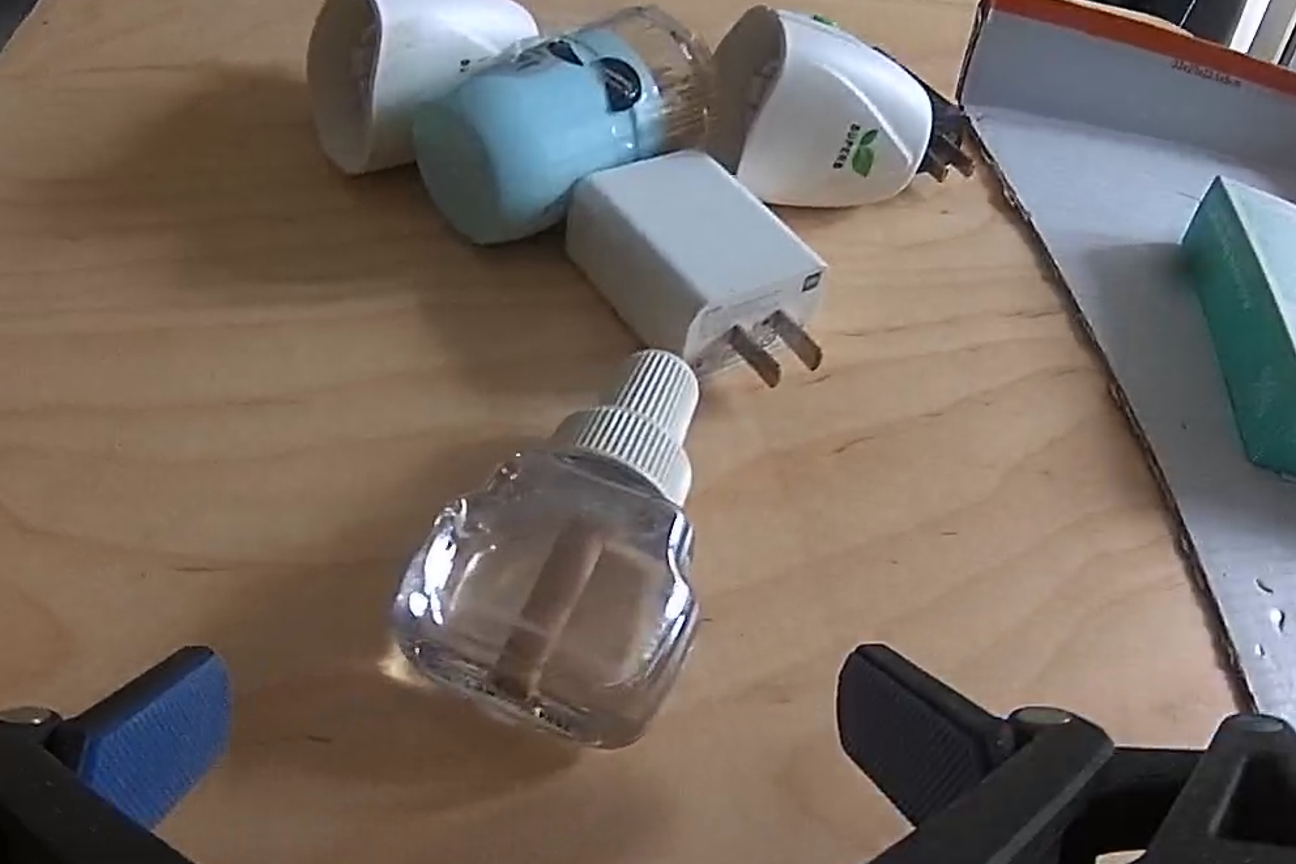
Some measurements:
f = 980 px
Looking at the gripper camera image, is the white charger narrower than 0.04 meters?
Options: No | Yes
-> No
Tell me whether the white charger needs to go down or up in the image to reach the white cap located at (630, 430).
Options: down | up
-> down
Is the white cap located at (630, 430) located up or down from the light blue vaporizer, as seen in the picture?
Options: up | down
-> down
